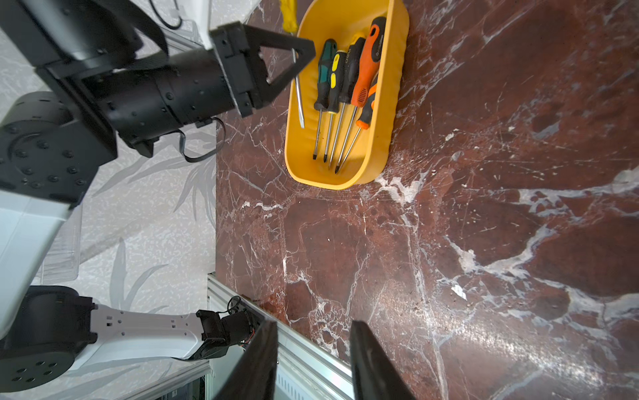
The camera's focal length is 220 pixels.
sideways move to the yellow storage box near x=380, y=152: Right: 83 millimeters.
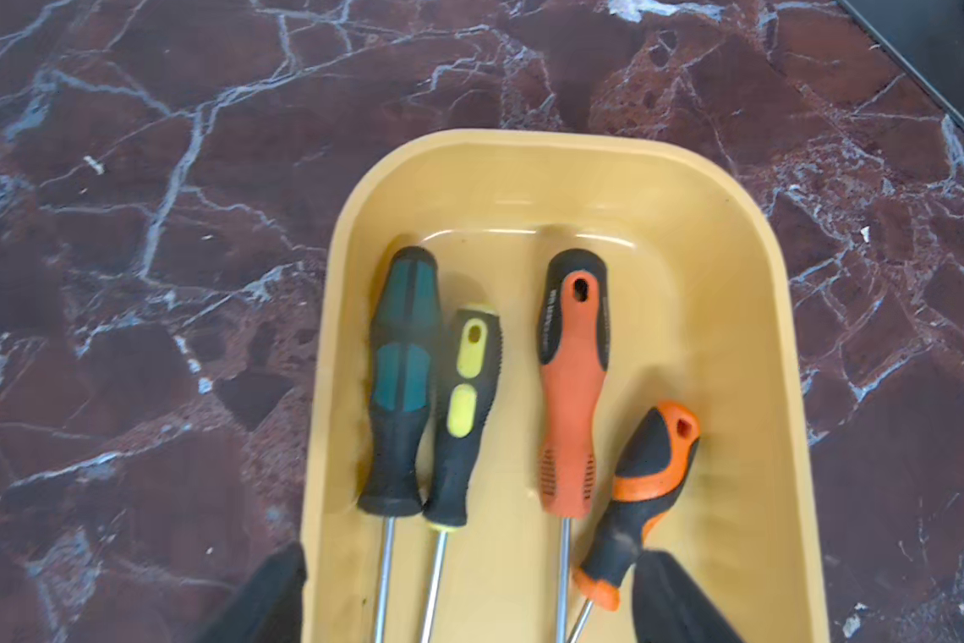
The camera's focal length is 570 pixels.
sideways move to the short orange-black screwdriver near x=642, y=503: Right: 69 millimeters.
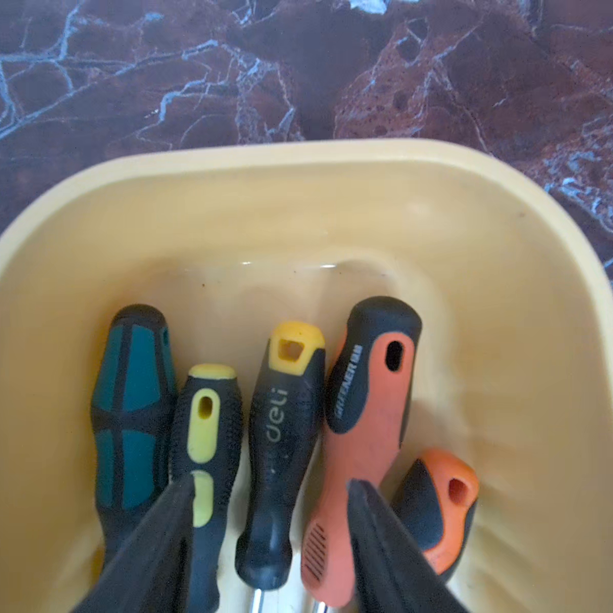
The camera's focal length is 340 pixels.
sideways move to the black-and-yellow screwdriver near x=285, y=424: Right: 6 millimeters.
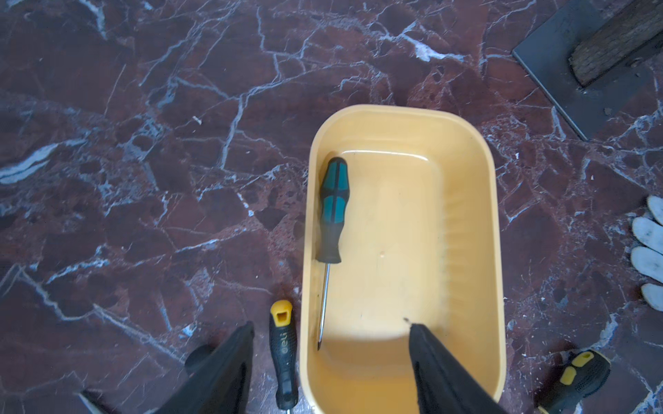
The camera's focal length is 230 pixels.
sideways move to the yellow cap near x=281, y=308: Left: 45 millimeters.
